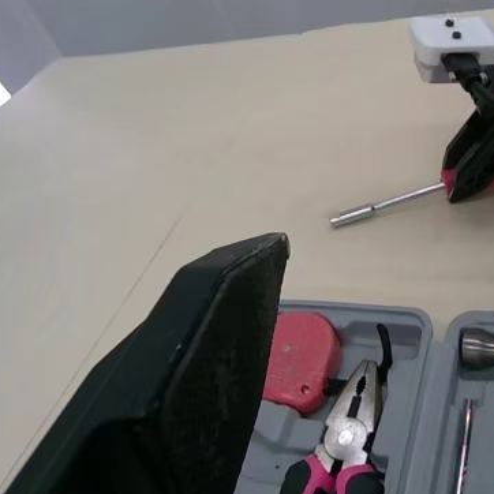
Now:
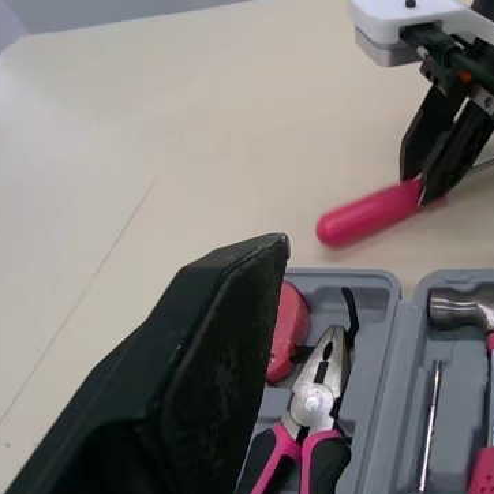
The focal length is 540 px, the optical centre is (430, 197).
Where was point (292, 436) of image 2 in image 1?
[326, 468]
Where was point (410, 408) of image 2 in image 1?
[442, 447]
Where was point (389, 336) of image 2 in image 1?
[422, 374]
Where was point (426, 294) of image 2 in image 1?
[458, 334]
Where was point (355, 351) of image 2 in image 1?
[388, 387]
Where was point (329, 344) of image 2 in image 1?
[362, 379]
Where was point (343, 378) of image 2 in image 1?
[376, 413]
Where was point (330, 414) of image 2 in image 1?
[364, 448]
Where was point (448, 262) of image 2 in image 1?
[477, 303]
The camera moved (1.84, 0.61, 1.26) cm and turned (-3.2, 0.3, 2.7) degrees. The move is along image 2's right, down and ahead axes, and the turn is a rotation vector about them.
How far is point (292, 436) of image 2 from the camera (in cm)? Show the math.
Match in image 1: (326, 468)
Lens distortion: small
With the camera's turn undone = (326, 468) rotated by (3.2, -0.3, -2.7) degrees = (338, 436)
Parallax in x = 338 - 292 = 46 px
Pixels from centre = 338 - 430 = -92 px
Depth = (focal length * move right - pixels from centre * move ahead) / parallax = (540 * 1.84 - (-92) * 1.26) / 46 = (993.6 - (-115.92)) / 46 = 1109.52 / 46 = 24.1 cm
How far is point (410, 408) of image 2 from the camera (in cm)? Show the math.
Match in image 1: (442, 447)
Lens distortion: small
With the camera's turn undone = (442, 447) rotated by (3.2, -0.3, -2.7) degrees = (450, 410)
Parallax in x = 450 - 410 = 40 px
Pixels from centre = 450 - 430 = 20 px
Depth = (focal length * move right - pixels from centre * move ahead) / parallax = (540 * 1.84 - 20 * 1.26) / 40 = (993.6 - 25.2) / 40 = 968.4 / 40 = 24.2 cm
